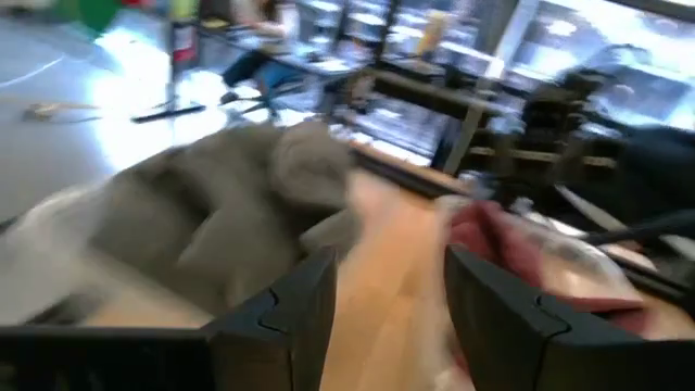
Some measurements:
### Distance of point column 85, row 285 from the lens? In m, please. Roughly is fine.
0.18 metres

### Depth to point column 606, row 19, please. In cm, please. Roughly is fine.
278 centimetres

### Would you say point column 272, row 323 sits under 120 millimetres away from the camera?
yep

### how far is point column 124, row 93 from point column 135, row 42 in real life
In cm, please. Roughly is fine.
119 centimetres

